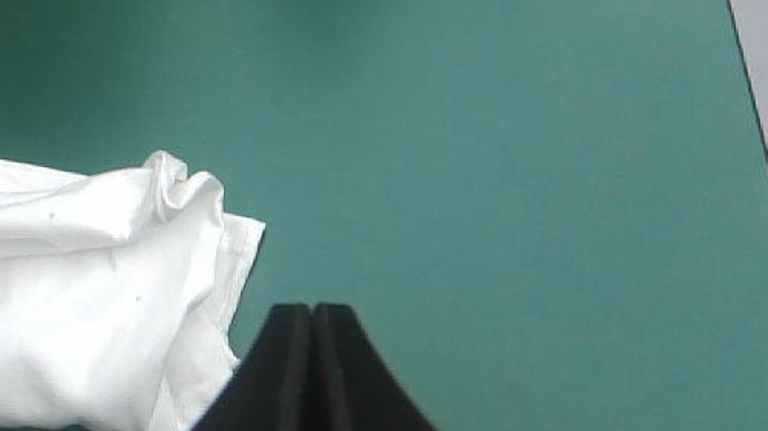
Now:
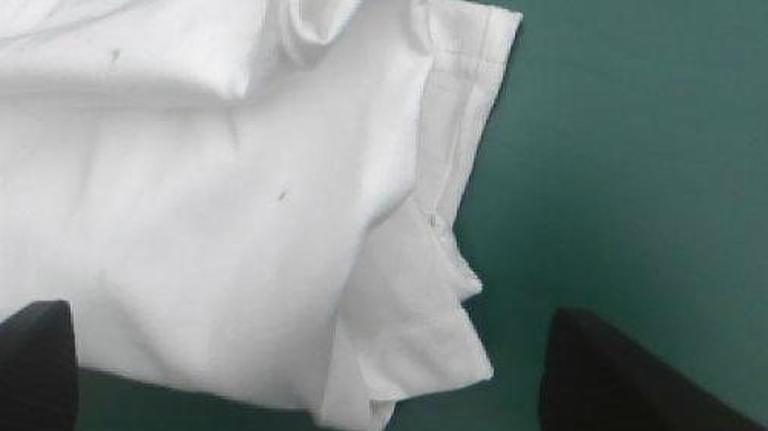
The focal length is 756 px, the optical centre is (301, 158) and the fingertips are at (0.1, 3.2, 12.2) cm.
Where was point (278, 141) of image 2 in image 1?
[138, 268]
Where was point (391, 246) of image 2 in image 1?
[193, 336]
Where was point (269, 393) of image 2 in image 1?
[119, 414]
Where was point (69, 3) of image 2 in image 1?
[1, 196]
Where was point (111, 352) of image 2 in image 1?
[13, 398]
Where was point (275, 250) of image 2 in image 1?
[128, 331]
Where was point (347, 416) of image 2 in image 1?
out of view
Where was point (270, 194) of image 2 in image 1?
[131, 296]
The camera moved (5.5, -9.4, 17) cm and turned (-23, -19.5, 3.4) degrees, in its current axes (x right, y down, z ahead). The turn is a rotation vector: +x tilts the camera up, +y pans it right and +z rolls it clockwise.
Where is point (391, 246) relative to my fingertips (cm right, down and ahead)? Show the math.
Match in image 1: (193, 336)
Lens distortion: small
With the camera's turn undone = (193, 336) rotated by (23, 19.5, -3.4) degrees = (458, 24)
Parallax in y = 24 - 246 = -222 px
Pixels from centre = 24 - 158 = -134 px
Depth = (focal length * move down - pixels from centre * move ahead) / parallax = (756 * (-9.4) - (-134) * 17) / (-222) = (-7106.4 - (-2278)) / (-222) = -4828.4 / (-222) = 21.7 cm
Right of the camera = (x - centre x) * depth / focal length = (391 - 301) * 21.7 / 756 = 2.6 cm
Down from the camera = (y - centre y) * depth / focal length = (246 - 158) * 21.7 / 756 = 2.5 cm
Offset = (right, down, depth) - fingertips = (2.6, 2.5, 21.7) - (0.1, 3.2, 12.2) = (2.5, -0.7, 9.5) cm
Between the fingers? no
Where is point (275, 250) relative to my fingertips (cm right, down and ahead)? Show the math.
Match in image 1: (128, 331)
Lens distortion: small
With the camera's turn undone = (128, 331) rotated by (23, 19.5, -3.4) degrees = (394, 22)
Parallax in y = 22 - 250 = -228 px
Pixels from centre = 22 - 158 = -136 px
Depth = (focal length * move down - pixels from centre * move ahead) / parallax = (756 * (-9.4) - (-136) * 17) / (-228) = (-7106.4 - (-2312)) / (-228) = -4794.4 / (-228) = 21.0 cm
Right of the camera = (x - centre x) * depth / focal length = (275 - 301) * 21.0 / 756 = -0.7 cm
Down from the camera = (y - centre y) * depth / focal length = (250 - 158) * 21.0 / 756 = 2.6 cm
Offset = (right, down, depth) - fingertips = (-0.7, 2.6, 21.0) - (0.1, 3.2, 12.2) = (-0.8, -0.6, 8.8) cm
Between the fingers? no
